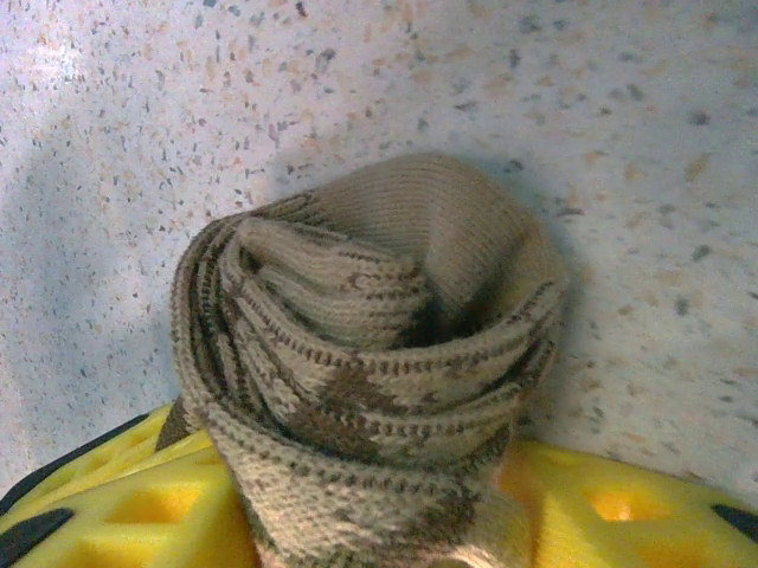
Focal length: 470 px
- Current distance from fingertips to the argyle sock, in mm? Just the number.
= 36
